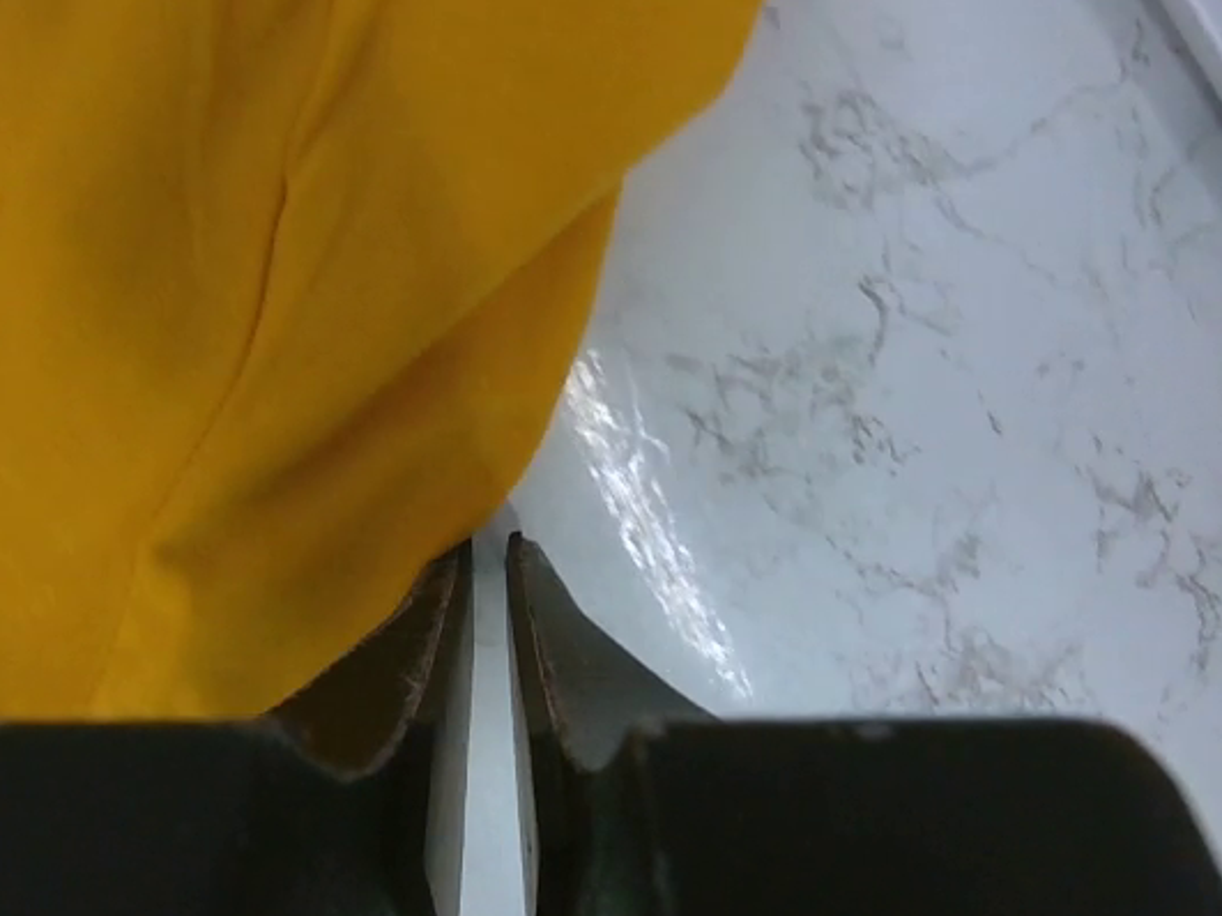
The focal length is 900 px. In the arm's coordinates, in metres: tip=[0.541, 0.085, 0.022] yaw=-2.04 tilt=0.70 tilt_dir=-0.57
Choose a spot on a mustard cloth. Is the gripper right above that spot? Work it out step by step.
Mustard cloth: pixel (189, 194)
Going straight down, the gripper lands at: (485, 549)
Offset right in the picture ≈ -0.044 m
Offset up in the picture ≈ 0.058 m
Picture right, in the arm's axes = (cos(yaw), sin(yaw)) = (cos(-2.04), sin(-2.04)) = (-0.452, -0.892)
Picture up, in the arm's axes = (-sin(yaw), cos(yaw)) = (0.892, -0.452)
Move = offset right * picture right + offset up * picture up = -0.044 * (-0.452, -0.892) + 0.058 * (0.892, -0.452) = (0.072, 0.013) m
Goal = tip + move = (0.541, 0.085) + (0.072, 0.013) = (0.613, 0.098) m
Length of the move = sqrt(0.072^2 + 0.013^2) = 0.073 m
Lined up (within 0.02 m)? 0.073 >= 0.02, so no
